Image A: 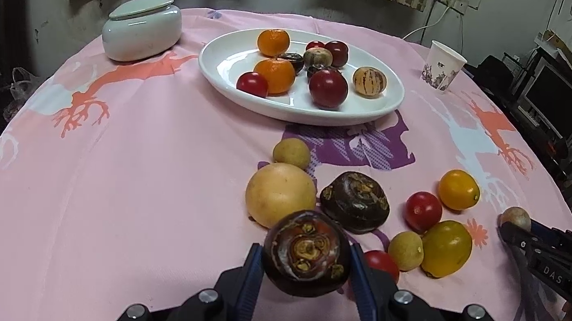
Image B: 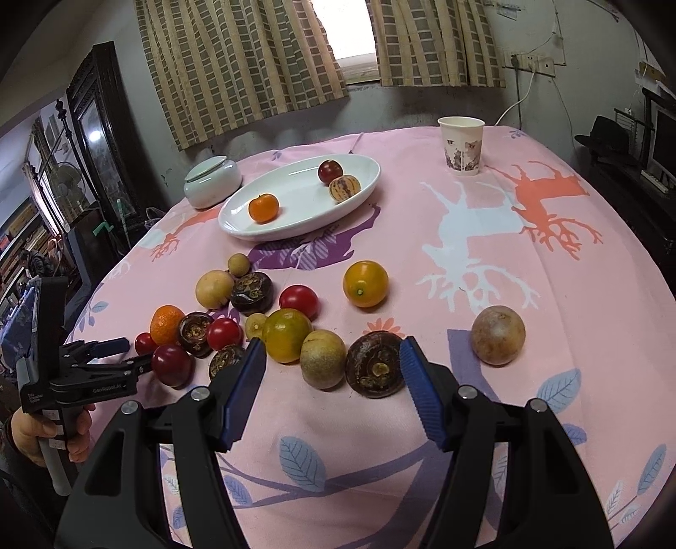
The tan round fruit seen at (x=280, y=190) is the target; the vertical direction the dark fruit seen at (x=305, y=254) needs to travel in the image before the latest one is up.
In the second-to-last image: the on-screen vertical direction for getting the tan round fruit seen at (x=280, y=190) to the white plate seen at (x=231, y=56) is up
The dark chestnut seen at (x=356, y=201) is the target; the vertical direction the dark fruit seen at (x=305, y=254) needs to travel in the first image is up.
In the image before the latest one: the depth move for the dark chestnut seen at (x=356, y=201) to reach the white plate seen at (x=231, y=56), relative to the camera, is farther
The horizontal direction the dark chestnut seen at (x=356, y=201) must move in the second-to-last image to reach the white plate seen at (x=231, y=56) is left.
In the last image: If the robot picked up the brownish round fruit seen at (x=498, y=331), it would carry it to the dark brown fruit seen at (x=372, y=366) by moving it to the left in the frame.
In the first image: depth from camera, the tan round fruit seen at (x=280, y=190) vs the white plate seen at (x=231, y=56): closer
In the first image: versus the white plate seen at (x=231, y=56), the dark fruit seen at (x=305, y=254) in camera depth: closer
